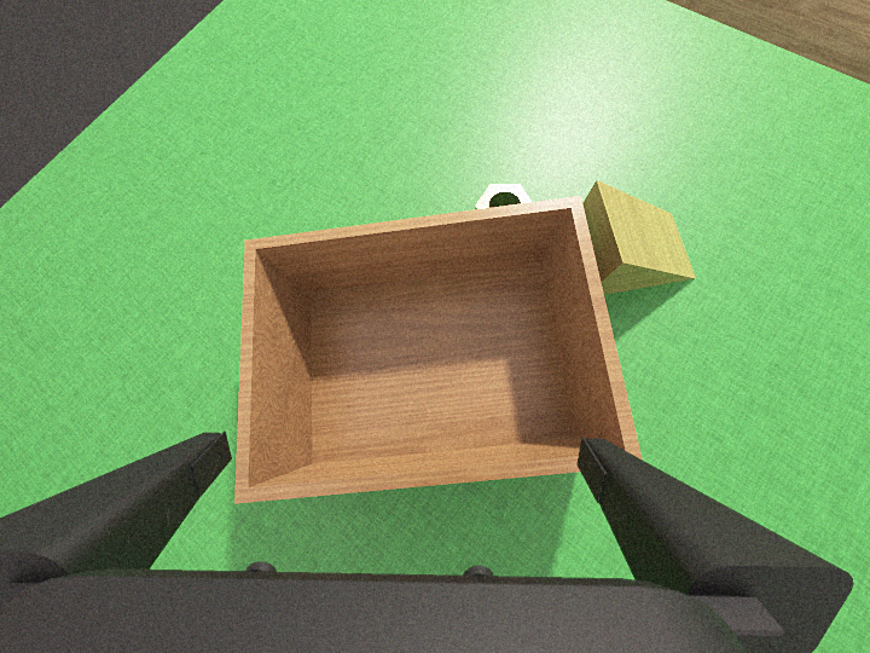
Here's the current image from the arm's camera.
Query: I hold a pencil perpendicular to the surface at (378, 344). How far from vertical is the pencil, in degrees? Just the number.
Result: 0
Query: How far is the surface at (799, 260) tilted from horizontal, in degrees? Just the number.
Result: 0
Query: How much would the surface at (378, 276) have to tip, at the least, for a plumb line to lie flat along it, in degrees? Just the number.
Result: 1
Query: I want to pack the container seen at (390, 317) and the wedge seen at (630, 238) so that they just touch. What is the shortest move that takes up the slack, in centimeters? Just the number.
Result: 1.9
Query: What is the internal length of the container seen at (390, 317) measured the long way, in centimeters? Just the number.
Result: 18.0
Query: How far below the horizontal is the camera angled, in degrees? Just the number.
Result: 76
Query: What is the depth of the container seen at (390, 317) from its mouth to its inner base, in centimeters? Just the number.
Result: 7.3
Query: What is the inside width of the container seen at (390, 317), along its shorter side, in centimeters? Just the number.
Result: 12.8
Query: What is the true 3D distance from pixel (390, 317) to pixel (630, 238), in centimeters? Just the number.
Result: 16.8
